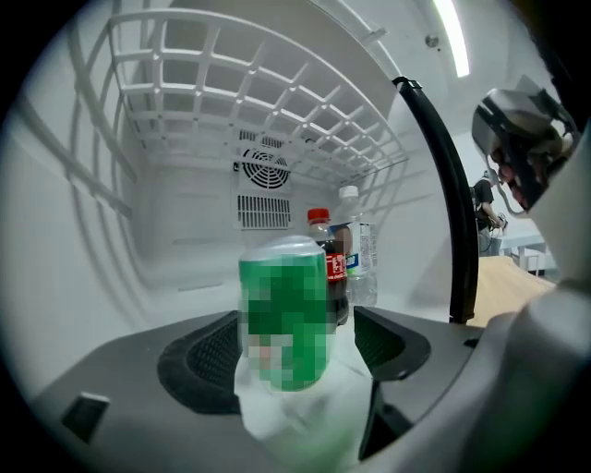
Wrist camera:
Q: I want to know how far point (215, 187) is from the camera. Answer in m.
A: About 0.170 metres
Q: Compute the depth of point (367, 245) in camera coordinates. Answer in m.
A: About 0.181 metres
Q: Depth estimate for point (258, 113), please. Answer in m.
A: About 0.209 metres
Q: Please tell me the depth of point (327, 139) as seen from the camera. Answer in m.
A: About 0.149 metres
